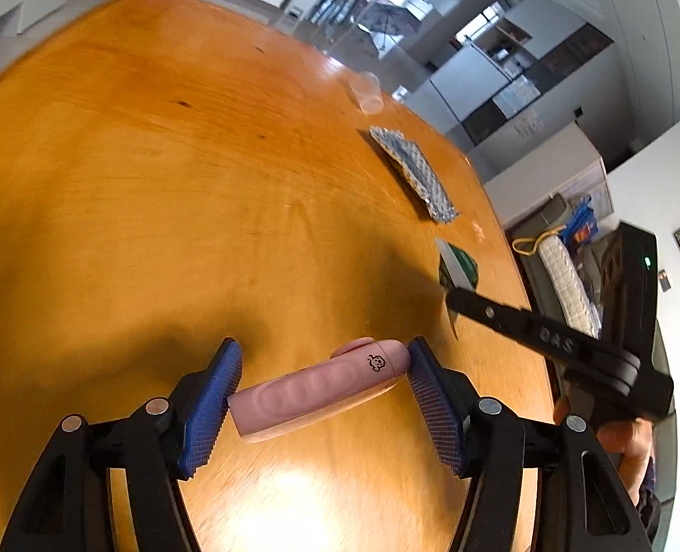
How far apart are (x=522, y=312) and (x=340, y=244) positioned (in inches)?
5.53

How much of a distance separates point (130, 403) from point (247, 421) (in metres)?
0.066

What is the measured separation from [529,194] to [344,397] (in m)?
2.044

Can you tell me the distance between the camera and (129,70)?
0.587 feet

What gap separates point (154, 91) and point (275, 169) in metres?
0.126

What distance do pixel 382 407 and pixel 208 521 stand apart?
0.132 meters

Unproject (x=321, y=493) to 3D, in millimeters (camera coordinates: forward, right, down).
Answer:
(143, -9, 120)

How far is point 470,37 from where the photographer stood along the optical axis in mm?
3231

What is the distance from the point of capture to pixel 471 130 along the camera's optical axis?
3091mm

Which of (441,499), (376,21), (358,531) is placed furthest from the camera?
(376,21)

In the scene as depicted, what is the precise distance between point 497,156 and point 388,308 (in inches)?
132.47

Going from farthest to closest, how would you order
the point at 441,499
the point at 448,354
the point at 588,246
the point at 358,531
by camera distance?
1. the point at 588,246
2. the point at 448,354
3. the point at 441,499
4. the point at 358,531

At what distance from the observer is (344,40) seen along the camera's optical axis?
236.8cm

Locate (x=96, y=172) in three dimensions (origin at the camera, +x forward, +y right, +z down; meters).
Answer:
(0.137, -0.143, -0.062)

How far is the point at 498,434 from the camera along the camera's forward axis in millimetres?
64

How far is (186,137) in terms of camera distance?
0.191 m

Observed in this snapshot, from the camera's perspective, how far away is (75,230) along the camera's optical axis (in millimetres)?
119

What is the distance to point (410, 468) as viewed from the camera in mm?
187

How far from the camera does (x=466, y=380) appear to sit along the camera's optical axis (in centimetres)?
9.1

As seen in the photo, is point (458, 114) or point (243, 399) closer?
point (243, 399)

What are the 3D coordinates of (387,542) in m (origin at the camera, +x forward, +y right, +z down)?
(0.148, 0.033, 0.173)

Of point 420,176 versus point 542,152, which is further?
point 542,152

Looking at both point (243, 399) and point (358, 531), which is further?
point (358, 531)
